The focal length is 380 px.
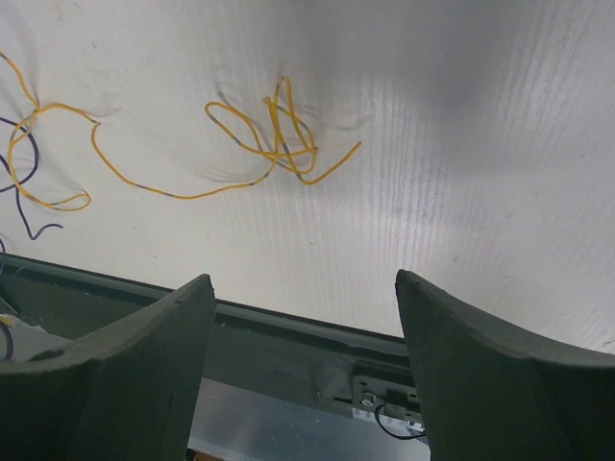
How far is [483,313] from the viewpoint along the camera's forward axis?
0.099 meters

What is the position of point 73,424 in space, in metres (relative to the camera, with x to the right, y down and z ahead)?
(-0.038, 0.031, 0.060)

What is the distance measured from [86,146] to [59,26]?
0.223ft

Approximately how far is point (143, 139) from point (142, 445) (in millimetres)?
162

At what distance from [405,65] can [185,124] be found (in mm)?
108

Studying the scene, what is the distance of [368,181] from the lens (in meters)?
0.179

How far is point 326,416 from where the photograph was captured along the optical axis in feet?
1.331

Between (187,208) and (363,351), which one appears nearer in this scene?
(187,208)

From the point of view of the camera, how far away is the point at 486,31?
0.123 metres

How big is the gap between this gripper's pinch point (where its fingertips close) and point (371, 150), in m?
0.065

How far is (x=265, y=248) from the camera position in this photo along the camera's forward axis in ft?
0.779

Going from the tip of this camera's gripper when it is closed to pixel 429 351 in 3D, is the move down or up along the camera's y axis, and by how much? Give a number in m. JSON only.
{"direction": "down", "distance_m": 0.017}

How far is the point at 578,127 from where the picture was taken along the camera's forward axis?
13.5cm

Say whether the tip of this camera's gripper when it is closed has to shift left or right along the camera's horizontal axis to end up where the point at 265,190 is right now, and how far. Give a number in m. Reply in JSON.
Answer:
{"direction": "left", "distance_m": 0.022}

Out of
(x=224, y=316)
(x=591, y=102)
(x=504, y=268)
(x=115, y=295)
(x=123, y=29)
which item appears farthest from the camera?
(x=115, y=295)

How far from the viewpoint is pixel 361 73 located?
5.67 inches

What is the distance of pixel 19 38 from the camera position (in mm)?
178

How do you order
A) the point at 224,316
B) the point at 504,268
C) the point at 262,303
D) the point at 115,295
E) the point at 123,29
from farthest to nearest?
the point at 115,295, the point at 224,316, the point at 262,303, the point at 504,268, the point at 123,29

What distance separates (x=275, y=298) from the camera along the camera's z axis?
277 millimetres

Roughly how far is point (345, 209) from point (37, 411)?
0.158 metres

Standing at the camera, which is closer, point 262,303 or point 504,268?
point 504,268

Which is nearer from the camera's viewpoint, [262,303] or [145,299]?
[262,303]

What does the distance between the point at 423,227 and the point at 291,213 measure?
0.071 m

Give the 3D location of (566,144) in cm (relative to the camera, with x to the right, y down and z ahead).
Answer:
(9.8, -3.5, 14.0)

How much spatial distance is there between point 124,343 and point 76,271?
0.319 metres

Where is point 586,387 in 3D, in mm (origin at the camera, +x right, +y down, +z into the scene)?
(36, 20, 49)

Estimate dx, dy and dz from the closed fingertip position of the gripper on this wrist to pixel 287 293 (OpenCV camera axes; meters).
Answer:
(-0.013, 0.023, 0.117)
